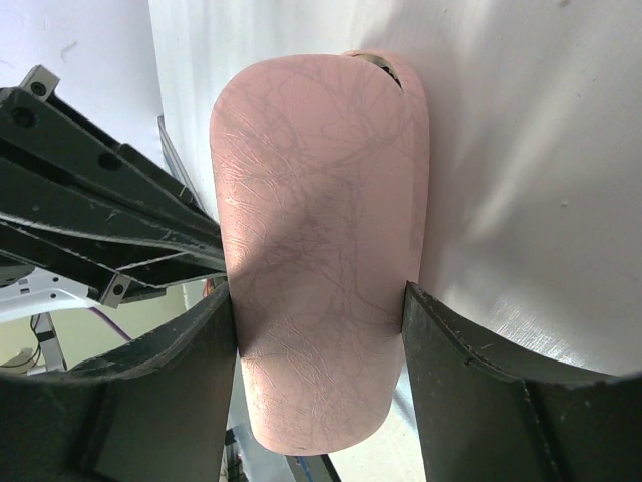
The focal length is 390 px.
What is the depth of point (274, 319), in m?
0.13
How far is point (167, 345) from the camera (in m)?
0.09
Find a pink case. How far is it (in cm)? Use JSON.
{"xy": [319, 140], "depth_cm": 10.9}
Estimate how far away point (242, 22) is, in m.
0.28
